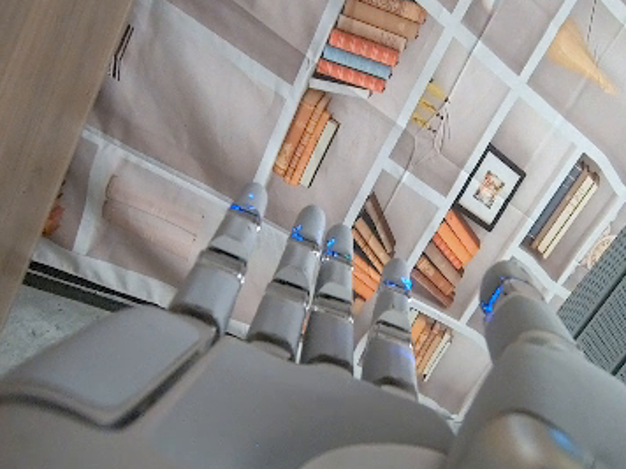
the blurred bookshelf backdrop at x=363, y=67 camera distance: 580mm
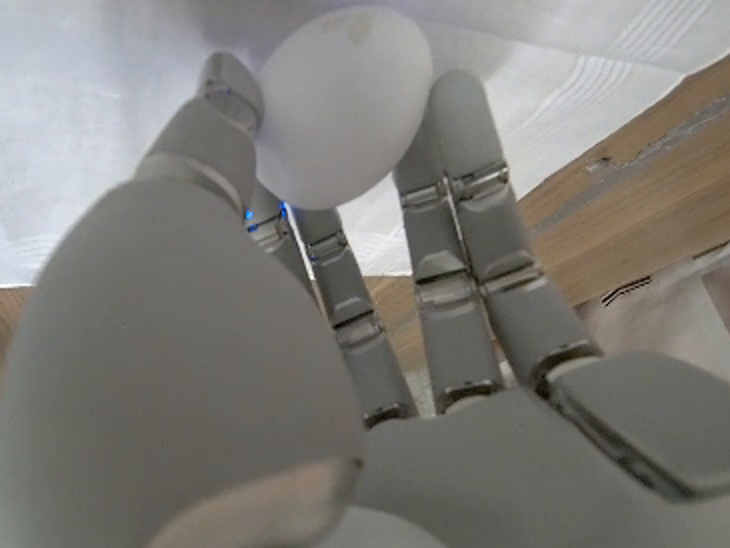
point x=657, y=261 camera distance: 519mm
